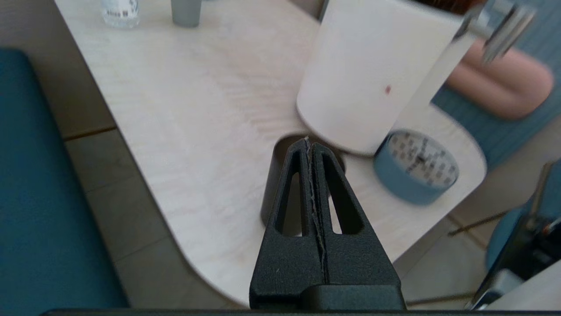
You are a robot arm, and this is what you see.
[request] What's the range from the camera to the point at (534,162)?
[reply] 124.2 cm
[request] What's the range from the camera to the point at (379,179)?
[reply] 47.0 cm
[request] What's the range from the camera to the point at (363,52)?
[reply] 38.4 cm
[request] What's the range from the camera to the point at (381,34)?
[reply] 36.1 cm
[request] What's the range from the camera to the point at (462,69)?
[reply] 118.2 cm
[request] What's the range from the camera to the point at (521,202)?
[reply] 135.4 cm
